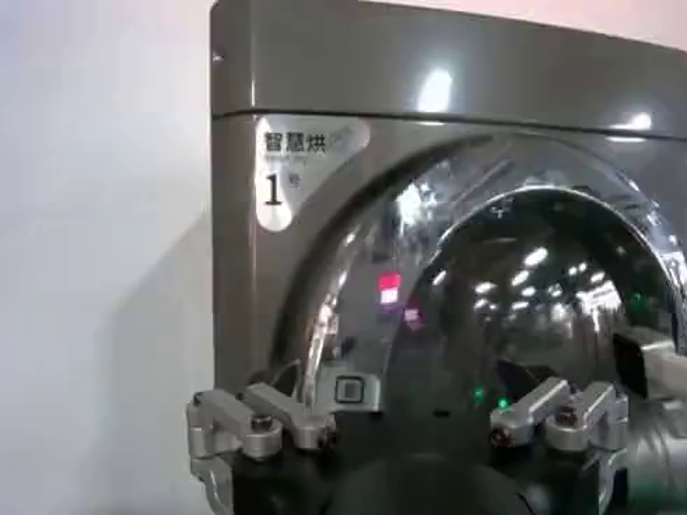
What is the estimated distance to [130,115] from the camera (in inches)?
44.84

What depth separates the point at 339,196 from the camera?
0.49 m

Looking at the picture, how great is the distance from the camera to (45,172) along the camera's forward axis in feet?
3.57

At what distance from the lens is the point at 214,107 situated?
0.51 meters

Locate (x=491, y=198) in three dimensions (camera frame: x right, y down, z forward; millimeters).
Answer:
(163, -65, 495)

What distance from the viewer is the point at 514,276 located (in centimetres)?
53.6

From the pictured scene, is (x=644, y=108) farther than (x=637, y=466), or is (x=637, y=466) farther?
(x=644, y=108)

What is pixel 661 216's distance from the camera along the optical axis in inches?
21.90

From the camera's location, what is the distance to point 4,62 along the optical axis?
1084 millimetres

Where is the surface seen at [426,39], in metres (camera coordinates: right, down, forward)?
(0.094, -0.245, 0.516)

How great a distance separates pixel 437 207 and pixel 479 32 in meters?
0.22

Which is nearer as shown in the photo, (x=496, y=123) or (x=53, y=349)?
(x=496, y=123)

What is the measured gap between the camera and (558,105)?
0.55 meters

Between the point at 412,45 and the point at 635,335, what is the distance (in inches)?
14.78

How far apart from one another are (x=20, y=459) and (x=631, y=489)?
3.898ft

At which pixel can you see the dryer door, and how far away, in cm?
[535, 295], 53.9 cm

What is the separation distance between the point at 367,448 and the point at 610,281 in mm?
538

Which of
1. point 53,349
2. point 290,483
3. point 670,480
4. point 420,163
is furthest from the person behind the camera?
point 53,349
